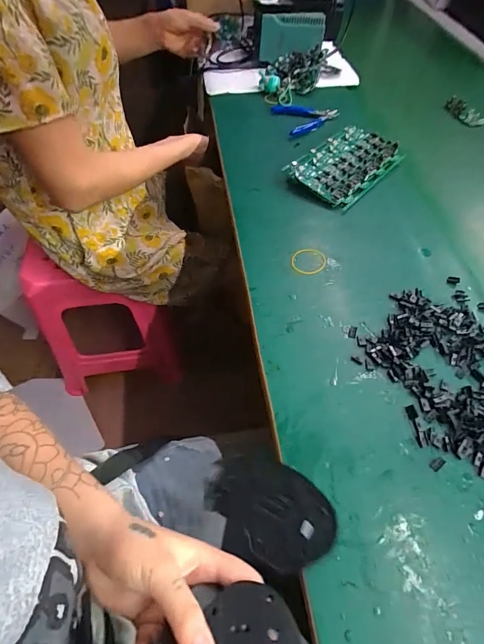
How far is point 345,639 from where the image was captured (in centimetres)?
27.7

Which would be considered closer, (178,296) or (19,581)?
(19,581)

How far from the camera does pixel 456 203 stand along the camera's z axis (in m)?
0.693

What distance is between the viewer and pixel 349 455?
353 mm

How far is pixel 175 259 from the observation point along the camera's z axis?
776 millimetres

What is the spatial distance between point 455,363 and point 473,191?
438 mm

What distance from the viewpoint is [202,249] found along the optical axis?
2.591 feet

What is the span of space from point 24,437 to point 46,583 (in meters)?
0.160

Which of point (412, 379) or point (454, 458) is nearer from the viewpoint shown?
point (454, 458)

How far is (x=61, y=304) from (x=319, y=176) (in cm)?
65.9

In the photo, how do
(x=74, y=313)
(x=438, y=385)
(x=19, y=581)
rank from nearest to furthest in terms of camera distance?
(x=19, y=581)
(x=438, y=385)
(x=74, y=313)

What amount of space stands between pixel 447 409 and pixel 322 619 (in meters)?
0.222

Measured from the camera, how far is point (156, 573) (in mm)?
243

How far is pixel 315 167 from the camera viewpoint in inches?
22.87

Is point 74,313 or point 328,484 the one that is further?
point 74,313

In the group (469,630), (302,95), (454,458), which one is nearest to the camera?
(469,630)

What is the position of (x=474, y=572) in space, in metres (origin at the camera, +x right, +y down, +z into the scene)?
(0.190, 0.206, 0.300)

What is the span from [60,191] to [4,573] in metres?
0.507

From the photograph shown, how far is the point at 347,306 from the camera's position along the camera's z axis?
456 millimetres

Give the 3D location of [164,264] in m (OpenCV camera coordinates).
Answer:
(-0.163, -0.121, 0.770)

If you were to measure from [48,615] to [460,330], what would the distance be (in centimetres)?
45.4

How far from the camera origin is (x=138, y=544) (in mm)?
258

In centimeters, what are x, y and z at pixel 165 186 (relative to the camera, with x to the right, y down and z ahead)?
(-21.8, -38.7, 104.8)
